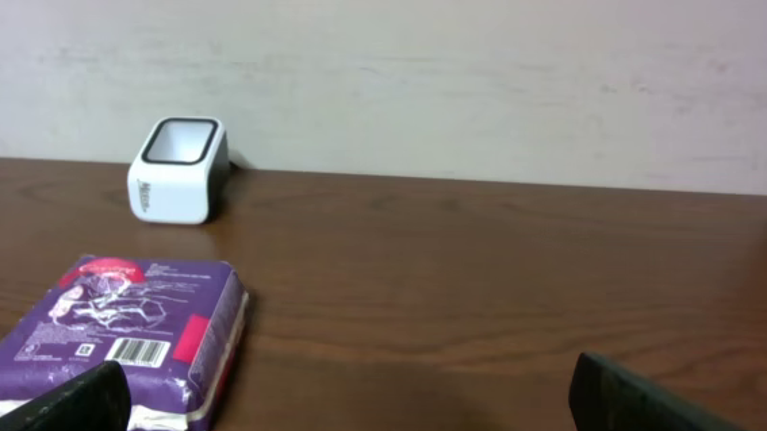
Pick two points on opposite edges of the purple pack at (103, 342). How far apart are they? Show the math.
Physical span ≈ 12.9 cm
Edges: (10, 335), (233, 352)
Span in pixels = √((233 − 10)² + (352 − 335)²) = 224 px
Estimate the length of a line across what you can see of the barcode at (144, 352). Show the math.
Physical span ≈ 3.3 cm
Edges: (109, 349), (166, 355)
Span in pixels = √((166 − 109)² + (355 − 349)²) = 57 px
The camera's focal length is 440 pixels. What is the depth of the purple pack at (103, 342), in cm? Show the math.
Distance from the camera = focal length × physical span / span in pixels = 440 × 12.9 / 224 = 25.3 cm
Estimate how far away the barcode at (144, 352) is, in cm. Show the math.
Distance from the camera = focal length × physical span / span in pixels = 440 × 3.3 / 57 = 25.5 cm
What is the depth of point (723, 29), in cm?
46.5
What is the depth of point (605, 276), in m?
0.40
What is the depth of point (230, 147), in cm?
59.2
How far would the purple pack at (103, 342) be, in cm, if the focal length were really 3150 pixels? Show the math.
Distance from the camera = focal length × physical span / span in pixels = 3150 × 12.9 / 224 = 181.4 cm
